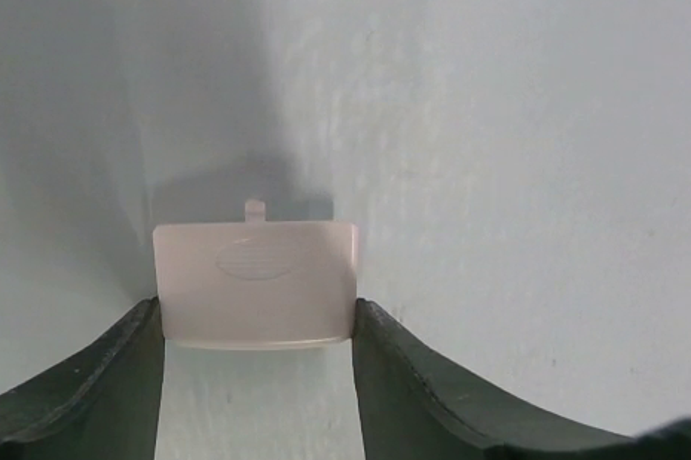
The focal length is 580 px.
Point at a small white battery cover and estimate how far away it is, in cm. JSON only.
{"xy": [248, 285], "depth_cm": 13.9}
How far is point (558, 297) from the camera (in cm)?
17.2
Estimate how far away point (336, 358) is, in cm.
16.8
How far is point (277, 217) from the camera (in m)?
0.148
